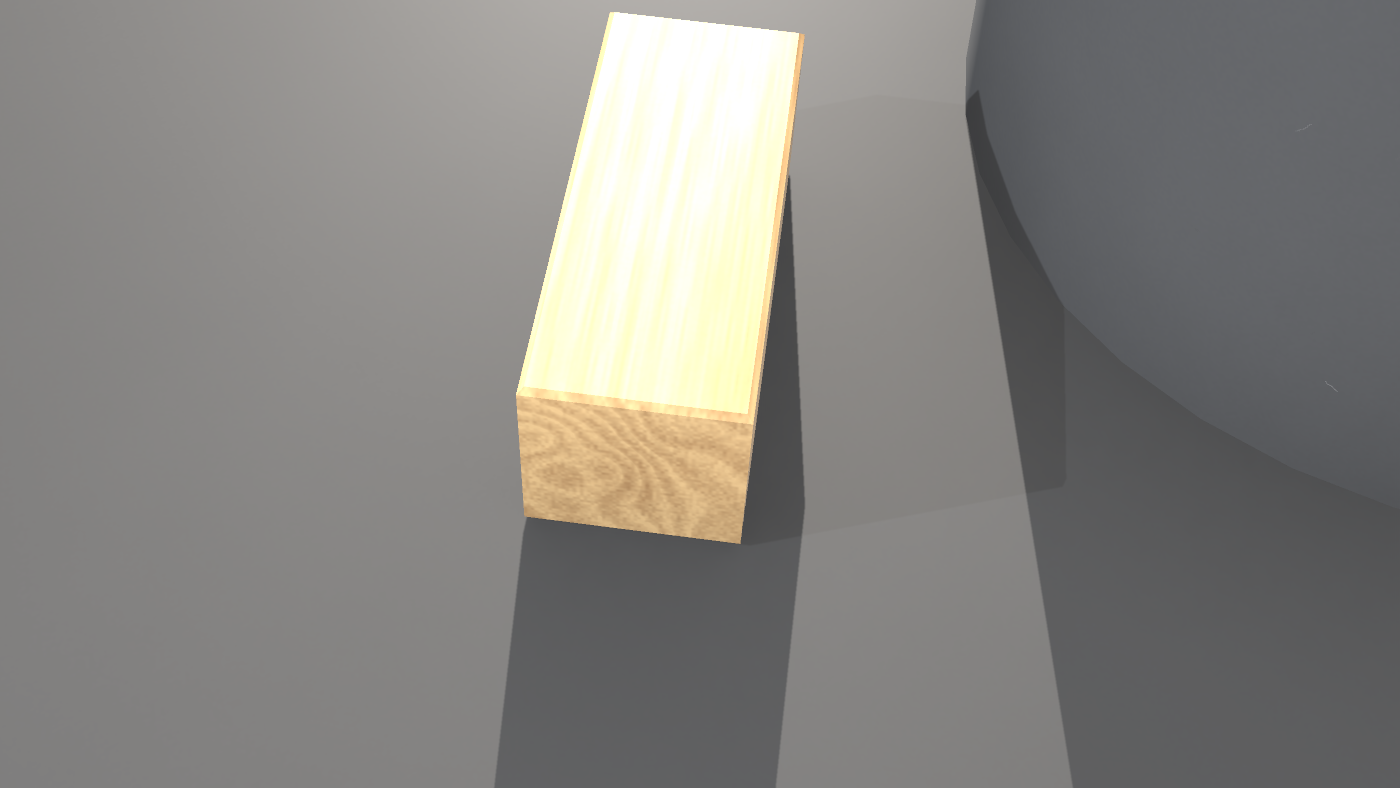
**Checking: how far is the spot at pixel column 661, row 86 from my camera right now (centimeters)? Digits only.**
24.5

**What's the distance from my viewpoint to the block at pixel column 662, row 282 (centimeters)? Digits only.**
22.2

**What's the as-the-crow-flies distance from the block at pixel column 662, row 282 to the spot at pixel column 661, row 86 (centimeters)? Digits only.**
3.8

**what's the real distance the spot at pixel column 107, row 126 to the spot at pixel column 1010, row 237
Use centimeters. Digits only.**
14.6

**Work out whether the spot at pixel column 821, row 506 or the spot at pixel column 795, row 205 is the more distant one.**
spot at pixel column 795, row 205

**Estimate the camera's range to the spot at pixel column 627, row 202. Use centimeters. Digits only.**
23.1

